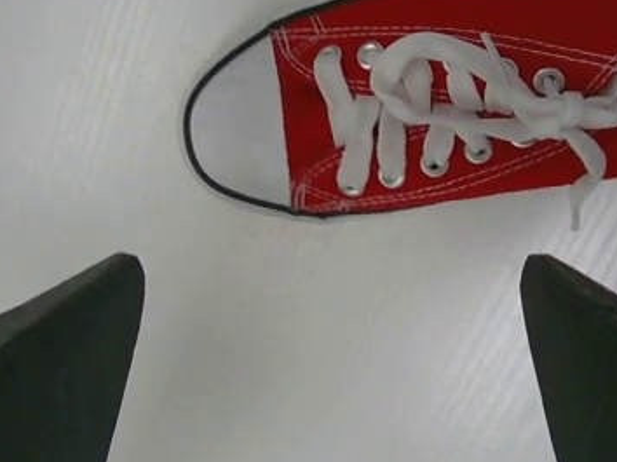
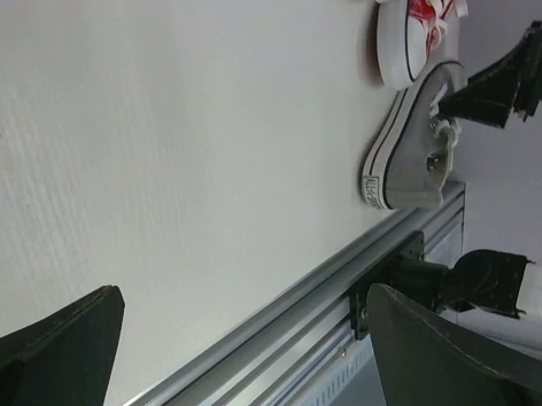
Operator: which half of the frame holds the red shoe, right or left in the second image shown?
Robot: right
